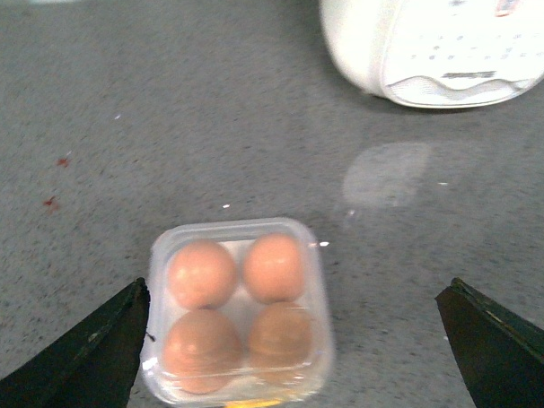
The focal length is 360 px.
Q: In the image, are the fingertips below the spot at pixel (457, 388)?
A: No
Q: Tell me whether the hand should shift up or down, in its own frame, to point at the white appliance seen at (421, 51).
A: Up
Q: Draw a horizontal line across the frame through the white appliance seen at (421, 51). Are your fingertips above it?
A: No
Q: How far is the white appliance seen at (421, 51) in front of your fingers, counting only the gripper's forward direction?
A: 23.8 cm
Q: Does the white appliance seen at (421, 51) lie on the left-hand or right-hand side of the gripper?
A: Right
